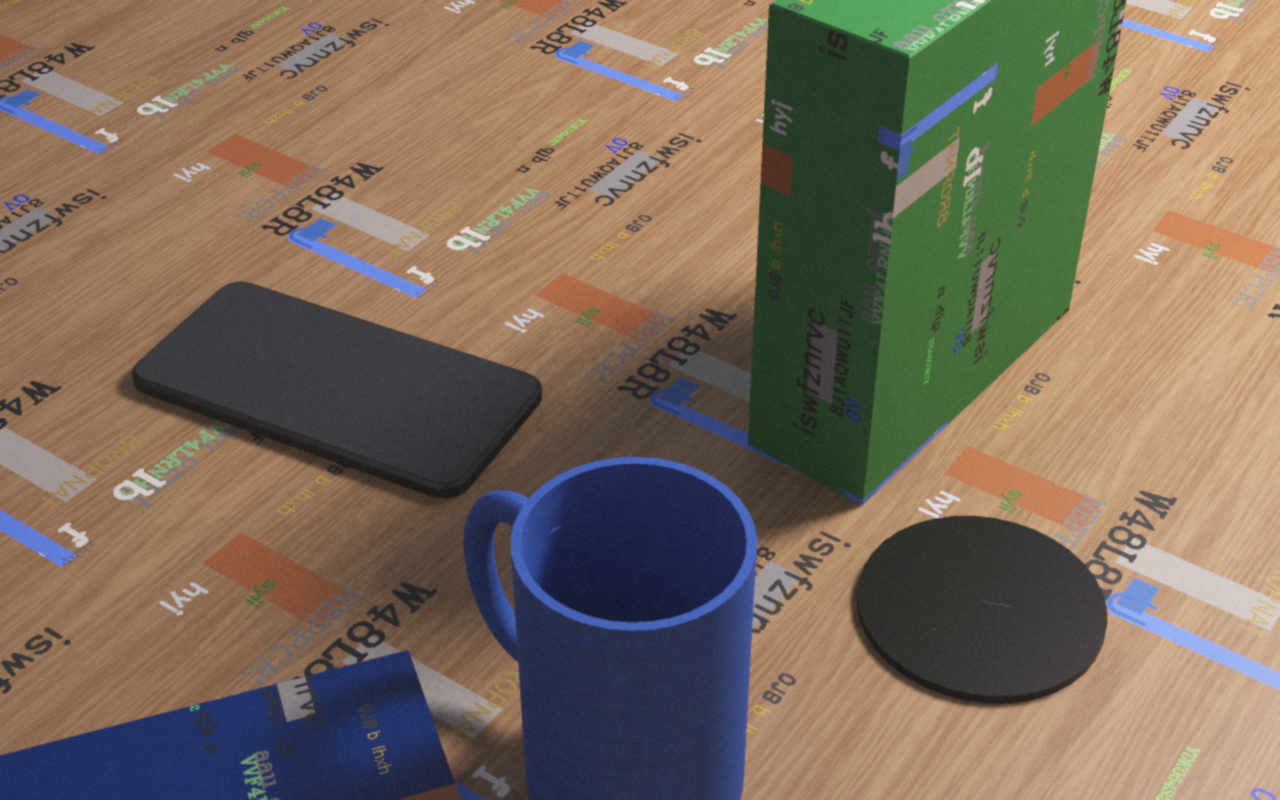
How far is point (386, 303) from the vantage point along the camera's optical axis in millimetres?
809

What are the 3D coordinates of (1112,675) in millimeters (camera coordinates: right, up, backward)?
(164, -96, -646)

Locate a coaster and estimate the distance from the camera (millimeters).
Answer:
(982,609), 664 millimeters

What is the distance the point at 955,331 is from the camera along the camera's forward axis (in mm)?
711

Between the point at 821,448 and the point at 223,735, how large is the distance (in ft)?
0.807

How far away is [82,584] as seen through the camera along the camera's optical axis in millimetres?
680

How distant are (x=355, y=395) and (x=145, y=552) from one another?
0.351 feet

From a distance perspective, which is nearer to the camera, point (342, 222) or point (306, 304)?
point (306, 304)

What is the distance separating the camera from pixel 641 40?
3.229 feet

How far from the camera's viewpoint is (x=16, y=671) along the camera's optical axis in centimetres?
64.8

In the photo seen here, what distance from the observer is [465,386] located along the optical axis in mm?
753

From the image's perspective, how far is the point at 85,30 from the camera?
99.3 centimetres

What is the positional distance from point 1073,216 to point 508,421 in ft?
0.803

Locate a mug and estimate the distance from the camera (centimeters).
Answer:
[615, 675], 52.9 centimeters

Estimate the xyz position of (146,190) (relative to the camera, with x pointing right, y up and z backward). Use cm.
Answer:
(-23.2, 9.9, -87.6)

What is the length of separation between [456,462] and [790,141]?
0.606ft

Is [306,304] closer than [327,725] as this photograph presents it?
No

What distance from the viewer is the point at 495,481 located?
722mm

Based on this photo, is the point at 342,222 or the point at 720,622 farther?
the point at 342,222
